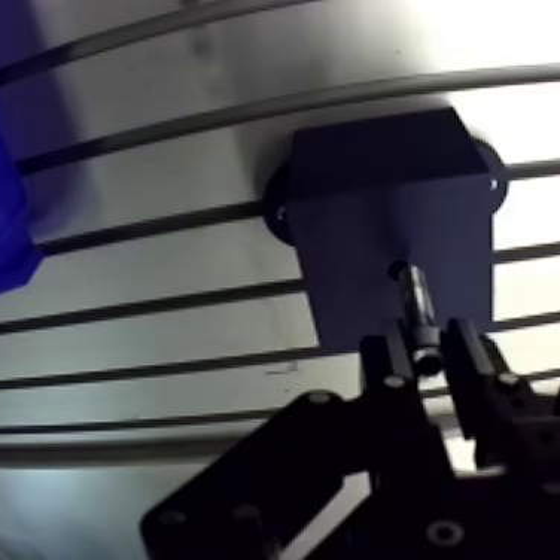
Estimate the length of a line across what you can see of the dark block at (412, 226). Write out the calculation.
Real size ≈ 7.2 cm
Endpoints: (296, 245), (490, 214)
Size in pixels = sqrt((490 - 296)^2 + (245 - 214)^2) = 196 px
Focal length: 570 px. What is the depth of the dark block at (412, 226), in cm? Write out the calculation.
Distance = focal length * real size / size in pixels = 570 * 7.2 / 196 = 20.9 cm
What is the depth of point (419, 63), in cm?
23.6
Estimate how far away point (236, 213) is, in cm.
29.0
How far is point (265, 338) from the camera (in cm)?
33.2
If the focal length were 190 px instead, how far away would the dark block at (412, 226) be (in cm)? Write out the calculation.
Distance = focal length * real size / size in pixels = 190 * 7.2 / 196 = 7.0 cm
